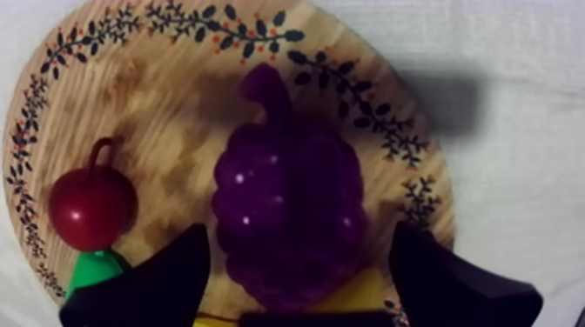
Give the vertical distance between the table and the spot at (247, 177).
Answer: 4.7 cm
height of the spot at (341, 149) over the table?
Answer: 3.9 cm
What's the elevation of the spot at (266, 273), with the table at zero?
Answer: 5.5 cm
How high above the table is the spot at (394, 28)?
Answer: 0.0 cm
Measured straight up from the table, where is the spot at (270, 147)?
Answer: 4.7 cm
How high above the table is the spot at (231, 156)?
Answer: 4.2 cm
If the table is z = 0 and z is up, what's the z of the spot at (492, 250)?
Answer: 0.0 cm
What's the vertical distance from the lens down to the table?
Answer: 16.9 cm
